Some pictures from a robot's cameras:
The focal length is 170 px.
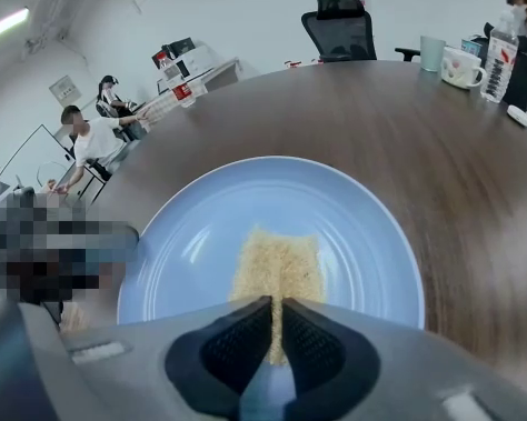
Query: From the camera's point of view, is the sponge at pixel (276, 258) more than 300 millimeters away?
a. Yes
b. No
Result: b
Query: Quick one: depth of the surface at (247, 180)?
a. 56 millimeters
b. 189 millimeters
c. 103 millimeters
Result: b
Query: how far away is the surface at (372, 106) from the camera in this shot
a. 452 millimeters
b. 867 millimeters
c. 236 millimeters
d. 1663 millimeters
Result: c
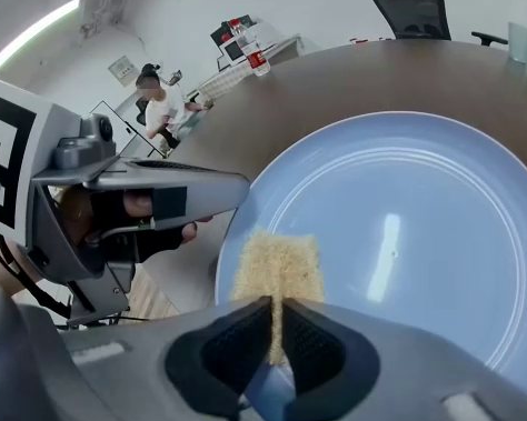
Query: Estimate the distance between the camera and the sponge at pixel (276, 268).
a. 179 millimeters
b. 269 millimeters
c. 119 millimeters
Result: c
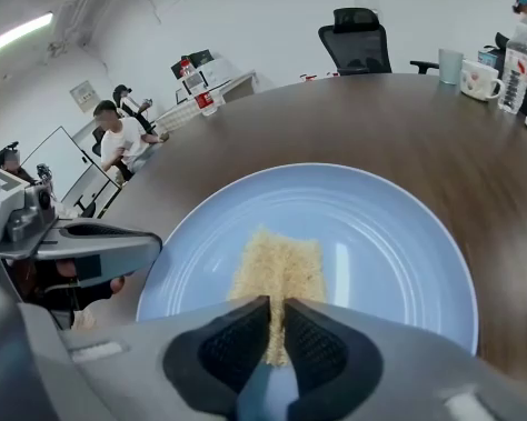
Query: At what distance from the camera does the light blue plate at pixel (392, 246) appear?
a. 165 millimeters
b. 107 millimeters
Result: b
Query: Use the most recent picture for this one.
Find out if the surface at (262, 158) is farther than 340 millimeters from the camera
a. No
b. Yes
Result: a
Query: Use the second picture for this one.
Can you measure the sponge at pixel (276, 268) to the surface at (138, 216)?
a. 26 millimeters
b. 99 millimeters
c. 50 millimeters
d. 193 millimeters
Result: b
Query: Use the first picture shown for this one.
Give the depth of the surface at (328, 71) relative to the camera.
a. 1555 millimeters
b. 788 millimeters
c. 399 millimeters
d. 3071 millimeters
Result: c
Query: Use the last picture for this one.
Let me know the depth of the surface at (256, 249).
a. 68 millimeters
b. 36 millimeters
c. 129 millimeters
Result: c
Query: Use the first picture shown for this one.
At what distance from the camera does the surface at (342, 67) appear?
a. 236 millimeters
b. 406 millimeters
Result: b
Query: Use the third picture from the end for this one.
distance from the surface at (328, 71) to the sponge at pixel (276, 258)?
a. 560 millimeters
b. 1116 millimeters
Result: a
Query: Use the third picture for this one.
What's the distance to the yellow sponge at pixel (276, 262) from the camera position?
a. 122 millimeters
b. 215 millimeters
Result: a
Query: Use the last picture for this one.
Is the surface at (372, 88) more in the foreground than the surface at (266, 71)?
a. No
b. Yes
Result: b
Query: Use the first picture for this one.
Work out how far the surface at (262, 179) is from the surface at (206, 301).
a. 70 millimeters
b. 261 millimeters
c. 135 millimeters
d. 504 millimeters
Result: c
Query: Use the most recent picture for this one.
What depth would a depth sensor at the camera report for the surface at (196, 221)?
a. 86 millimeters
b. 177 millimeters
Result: b
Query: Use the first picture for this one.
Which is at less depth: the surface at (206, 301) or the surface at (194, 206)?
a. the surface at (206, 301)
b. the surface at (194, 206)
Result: a
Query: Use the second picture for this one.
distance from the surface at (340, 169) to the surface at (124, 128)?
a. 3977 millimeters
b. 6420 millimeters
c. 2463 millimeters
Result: a
